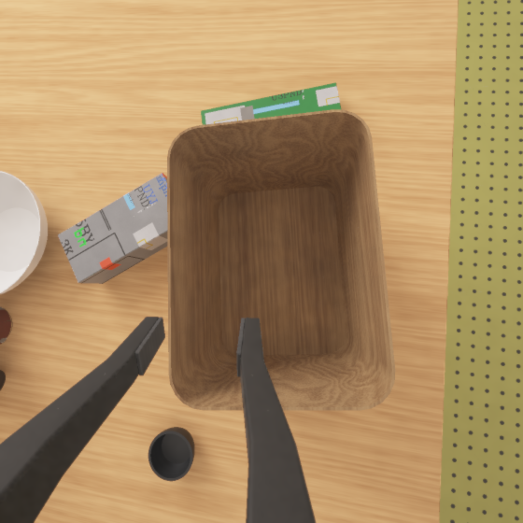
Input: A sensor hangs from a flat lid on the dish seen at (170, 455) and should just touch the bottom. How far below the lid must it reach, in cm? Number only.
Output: 1.7
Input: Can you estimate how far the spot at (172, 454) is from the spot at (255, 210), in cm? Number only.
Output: 30.3
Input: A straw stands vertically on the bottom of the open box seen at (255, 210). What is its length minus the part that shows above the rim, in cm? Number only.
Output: 13.3
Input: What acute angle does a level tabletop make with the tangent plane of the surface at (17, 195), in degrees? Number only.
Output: 36
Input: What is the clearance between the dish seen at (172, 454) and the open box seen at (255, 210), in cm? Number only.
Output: 9.6
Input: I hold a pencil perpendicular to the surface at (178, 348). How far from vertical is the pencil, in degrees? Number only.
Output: 90
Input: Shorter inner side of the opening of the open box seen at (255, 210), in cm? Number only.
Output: 14.4
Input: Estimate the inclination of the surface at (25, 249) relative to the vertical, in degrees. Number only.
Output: 90
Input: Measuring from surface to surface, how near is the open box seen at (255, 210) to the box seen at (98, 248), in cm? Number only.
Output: 2.4
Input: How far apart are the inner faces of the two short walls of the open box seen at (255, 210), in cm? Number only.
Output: 19.8
